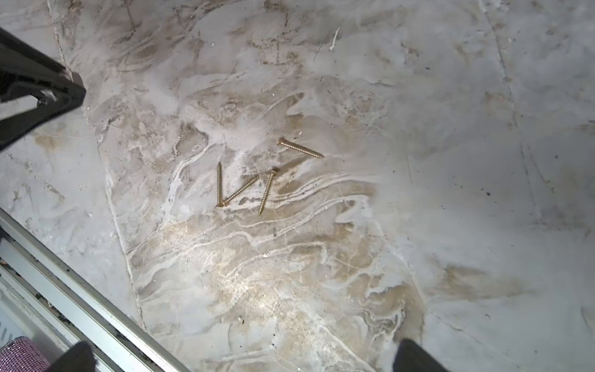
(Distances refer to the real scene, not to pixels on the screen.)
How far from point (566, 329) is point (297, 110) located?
232 millimetres

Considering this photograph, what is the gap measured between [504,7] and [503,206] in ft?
0.434

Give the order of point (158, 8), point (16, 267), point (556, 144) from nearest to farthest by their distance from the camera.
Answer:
point (556, 144) < point (158, 8) < point (16, 267)

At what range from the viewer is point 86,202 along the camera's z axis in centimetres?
29.9

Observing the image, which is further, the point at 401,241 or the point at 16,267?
the point at 16,267

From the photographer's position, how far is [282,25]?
267mm

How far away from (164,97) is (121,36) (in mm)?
84

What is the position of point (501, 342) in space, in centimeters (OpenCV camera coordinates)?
(13.8, 10.2, 24.4)

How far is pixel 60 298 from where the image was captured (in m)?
0.304

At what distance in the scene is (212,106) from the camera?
0.909 feet

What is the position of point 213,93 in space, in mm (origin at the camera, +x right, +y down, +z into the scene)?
(-79, -81, 277)

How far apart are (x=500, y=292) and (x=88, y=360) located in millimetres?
258

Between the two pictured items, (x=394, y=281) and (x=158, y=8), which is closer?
(x=394, y=281)

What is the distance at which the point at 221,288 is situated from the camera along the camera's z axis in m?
0.275

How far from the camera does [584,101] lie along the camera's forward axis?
23.7cm

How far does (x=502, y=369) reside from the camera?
0.244m

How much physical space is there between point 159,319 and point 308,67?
260 millimetres

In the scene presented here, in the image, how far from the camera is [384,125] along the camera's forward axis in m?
0.255

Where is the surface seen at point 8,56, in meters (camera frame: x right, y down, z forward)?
(-0.155, -0.065, 0.140)

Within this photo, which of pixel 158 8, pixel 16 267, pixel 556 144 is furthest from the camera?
pixel 16 267

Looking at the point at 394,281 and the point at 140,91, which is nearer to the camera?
the point at 394,281

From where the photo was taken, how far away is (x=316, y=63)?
263mm

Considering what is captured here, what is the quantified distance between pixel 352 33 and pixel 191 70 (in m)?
0.147
